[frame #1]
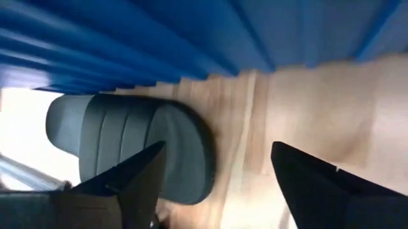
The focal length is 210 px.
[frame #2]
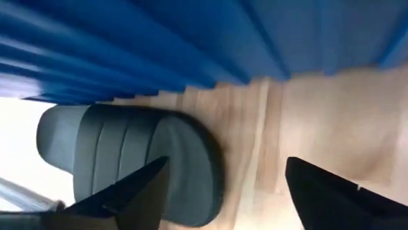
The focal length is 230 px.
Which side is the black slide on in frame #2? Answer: Left
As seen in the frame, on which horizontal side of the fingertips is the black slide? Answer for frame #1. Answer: Left
